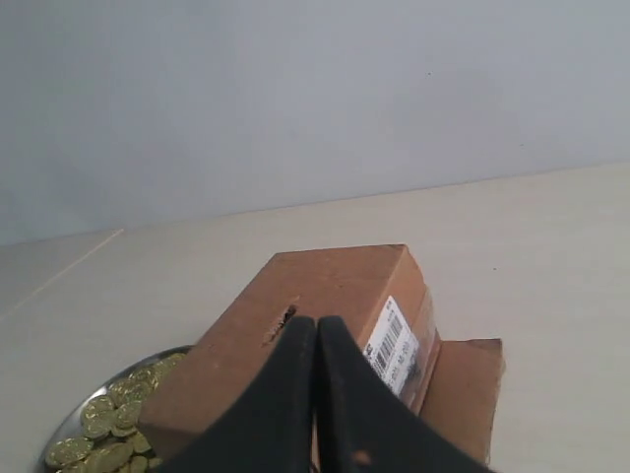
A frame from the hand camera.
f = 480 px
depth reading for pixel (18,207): 1.230 m
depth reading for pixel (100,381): 0.568 m
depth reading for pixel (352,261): 0.392 m
